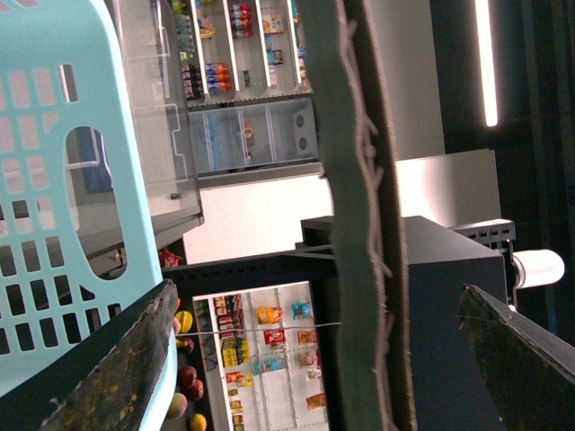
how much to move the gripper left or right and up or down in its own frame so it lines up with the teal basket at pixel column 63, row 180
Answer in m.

Left 0.161 metres and down 0.028 metres.

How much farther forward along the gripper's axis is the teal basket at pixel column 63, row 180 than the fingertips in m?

0.146 metres.

